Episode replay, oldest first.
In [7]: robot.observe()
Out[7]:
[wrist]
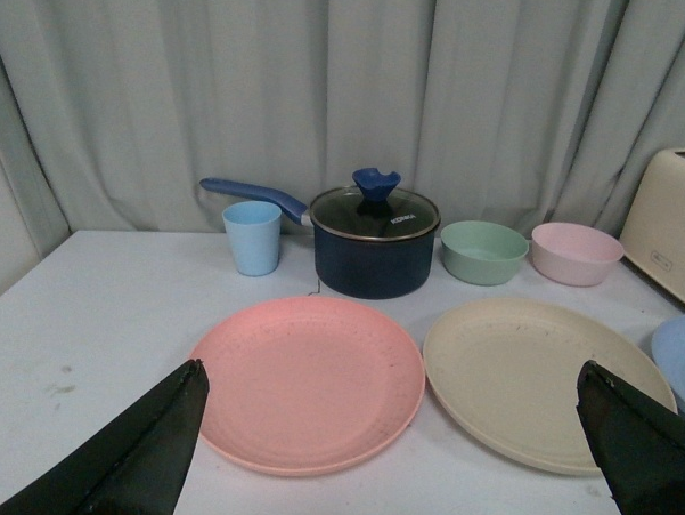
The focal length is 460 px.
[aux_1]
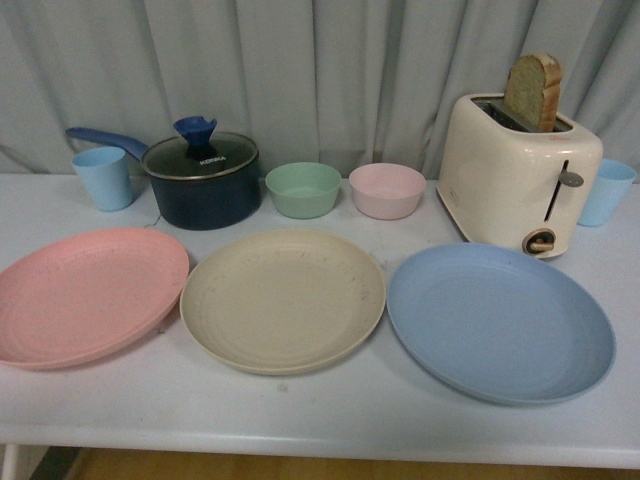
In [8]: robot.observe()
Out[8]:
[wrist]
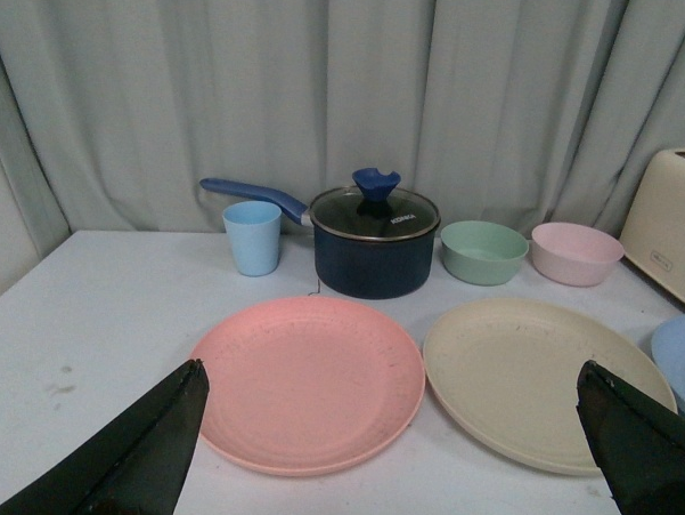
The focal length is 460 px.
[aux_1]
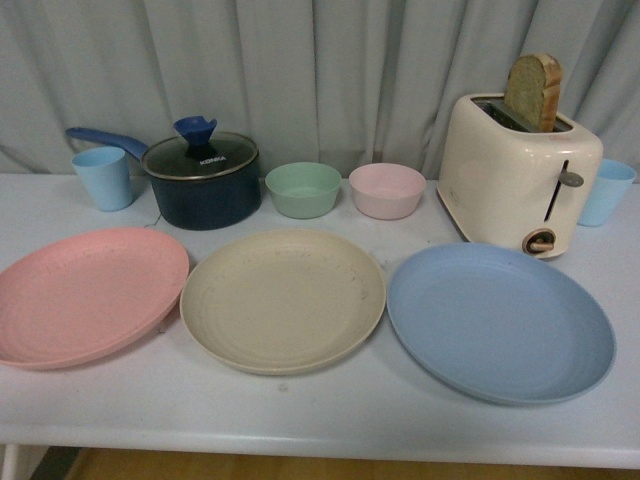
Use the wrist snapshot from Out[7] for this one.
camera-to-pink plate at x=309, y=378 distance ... 0.450 m
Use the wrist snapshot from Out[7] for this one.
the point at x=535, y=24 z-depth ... 0.551 m
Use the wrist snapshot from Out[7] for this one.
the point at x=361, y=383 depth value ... 0.443 m
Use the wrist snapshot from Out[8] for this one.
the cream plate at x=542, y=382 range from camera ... 0.445 m
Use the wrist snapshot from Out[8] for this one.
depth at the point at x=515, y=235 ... 0.649 m
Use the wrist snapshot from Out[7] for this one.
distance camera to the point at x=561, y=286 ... 0.615 m
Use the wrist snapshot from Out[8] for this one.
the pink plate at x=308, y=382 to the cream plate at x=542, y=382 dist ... 0.231 m
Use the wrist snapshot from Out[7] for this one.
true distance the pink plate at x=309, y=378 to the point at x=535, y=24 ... 0.491 m
